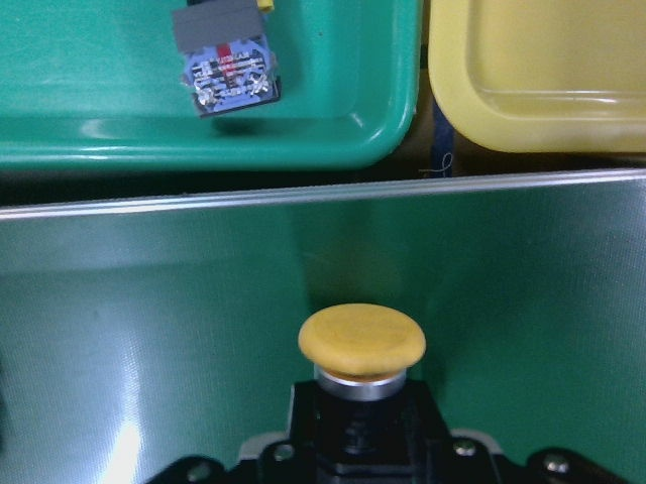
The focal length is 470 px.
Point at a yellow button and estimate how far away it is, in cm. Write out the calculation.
Position in the image: (359, 342)
Endpoints: (299, 341), (424, 341)
Size in the image = 424 - 299 = 125 px
True size: about 3.8 cm
Depth = focal length * true size / size in the image = 470 * 3.8 / 125 = 14.3 cm
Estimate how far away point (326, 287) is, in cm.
15.8
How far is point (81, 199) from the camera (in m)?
0.212
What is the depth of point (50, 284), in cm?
15.5
